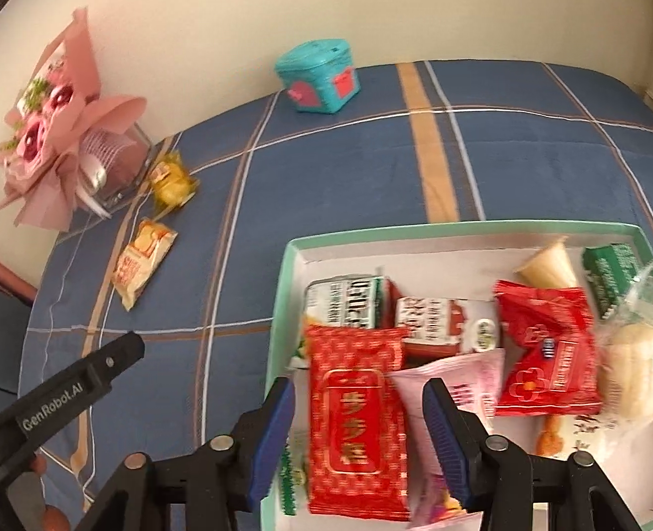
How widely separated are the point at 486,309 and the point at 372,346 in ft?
0.243

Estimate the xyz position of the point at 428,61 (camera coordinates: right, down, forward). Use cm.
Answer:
(14.6, -32.4, 38.1)

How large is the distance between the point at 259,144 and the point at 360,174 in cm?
15.7

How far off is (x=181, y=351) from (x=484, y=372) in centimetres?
25.1

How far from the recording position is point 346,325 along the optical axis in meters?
0.187

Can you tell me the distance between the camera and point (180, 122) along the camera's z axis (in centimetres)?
49.0

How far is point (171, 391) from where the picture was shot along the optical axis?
23.9 centimetres

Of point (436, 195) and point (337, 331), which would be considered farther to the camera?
point (436, 195)

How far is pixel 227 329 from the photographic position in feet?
0.821

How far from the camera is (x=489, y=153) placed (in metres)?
0.256

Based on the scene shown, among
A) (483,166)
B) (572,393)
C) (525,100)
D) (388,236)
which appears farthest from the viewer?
(525,100)

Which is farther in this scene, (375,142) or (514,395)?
(375,142)

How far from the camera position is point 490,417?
120mm

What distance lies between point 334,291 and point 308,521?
0.163 m

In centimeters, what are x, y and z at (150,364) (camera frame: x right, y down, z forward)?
(-18.2, 9.3, 26.2)

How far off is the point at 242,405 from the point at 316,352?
93 mm

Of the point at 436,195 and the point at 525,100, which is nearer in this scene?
the point at 436,195

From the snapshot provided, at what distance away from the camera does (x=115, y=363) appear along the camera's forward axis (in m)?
0.132

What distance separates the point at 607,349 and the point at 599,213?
0.517 ft

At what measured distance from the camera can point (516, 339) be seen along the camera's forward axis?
0.142m

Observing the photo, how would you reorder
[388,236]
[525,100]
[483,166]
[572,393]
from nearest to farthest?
[572,393] < [388,236] < [483,166] < [525,100]

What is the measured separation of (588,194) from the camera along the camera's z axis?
0.203 m

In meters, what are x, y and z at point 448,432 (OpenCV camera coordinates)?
(0.033, 0.045, 0.070)
